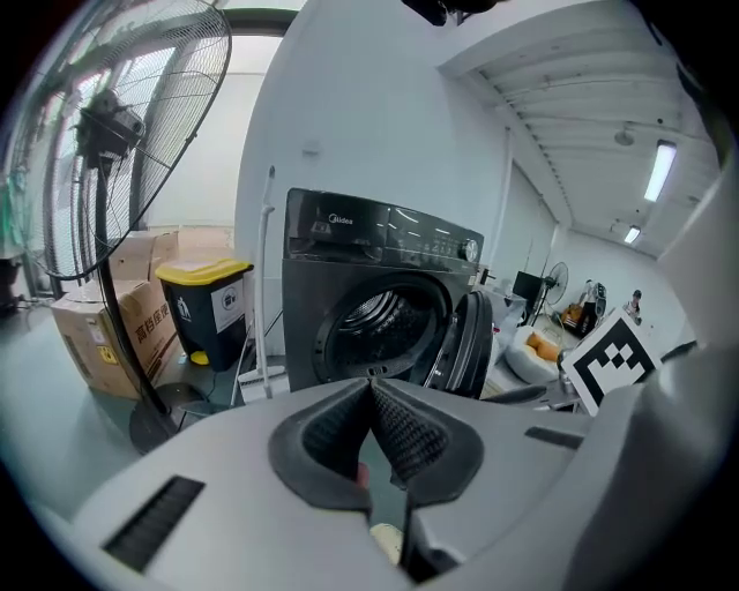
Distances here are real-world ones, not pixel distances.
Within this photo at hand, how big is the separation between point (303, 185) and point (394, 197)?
625mm

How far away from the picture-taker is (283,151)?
777 millimetres

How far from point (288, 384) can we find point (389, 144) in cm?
159.9

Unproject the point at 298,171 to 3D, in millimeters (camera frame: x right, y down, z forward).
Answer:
(-420, -719, 859)

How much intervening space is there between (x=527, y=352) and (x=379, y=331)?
2.044 meters

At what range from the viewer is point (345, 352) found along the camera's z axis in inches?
21.33

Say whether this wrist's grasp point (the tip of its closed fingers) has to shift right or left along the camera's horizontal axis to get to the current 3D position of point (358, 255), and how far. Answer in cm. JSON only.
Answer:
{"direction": "left", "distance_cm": 3.3}

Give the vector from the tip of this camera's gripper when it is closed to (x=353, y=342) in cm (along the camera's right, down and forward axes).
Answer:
(-6.0, 10.3, 43.7)

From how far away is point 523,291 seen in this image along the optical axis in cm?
222.4

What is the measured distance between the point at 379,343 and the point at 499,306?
139.5 centimetres

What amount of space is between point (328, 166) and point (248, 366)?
122.7cm

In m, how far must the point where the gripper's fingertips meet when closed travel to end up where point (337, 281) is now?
0.290

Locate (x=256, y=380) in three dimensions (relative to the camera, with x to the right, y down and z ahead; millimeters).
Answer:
(-550, 422, 711)

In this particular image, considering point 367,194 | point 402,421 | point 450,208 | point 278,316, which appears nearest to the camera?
point 402,421

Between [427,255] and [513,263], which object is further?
[513,263]

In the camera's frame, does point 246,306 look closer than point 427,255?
No

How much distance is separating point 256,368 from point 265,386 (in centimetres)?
11.3

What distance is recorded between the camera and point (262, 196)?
0.823 meters

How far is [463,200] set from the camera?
1.415 metres

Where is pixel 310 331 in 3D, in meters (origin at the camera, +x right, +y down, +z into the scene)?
(-0.145, 0.092, 0.404)

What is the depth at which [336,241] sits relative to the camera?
1.129 feet

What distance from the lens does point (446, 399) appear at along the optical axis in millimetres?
77

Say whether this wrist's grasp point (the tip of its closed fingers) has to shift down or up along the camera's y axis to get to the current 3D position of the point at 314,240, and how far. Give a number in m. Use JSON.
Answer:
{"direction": "up", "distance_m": 0.159}

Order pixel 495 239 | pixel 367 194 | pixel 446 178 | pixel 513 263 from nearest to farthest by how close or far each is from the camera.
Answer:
1. pixel 367 194
2. pixel 446 178
3. pixel 495 239
4. pixel 513 263

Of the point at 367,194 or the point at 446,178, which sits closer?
the point at 367,194

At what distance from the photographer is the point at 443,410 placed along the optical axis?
6.8 centimetres

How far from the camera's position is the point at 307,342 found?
1.353 ft
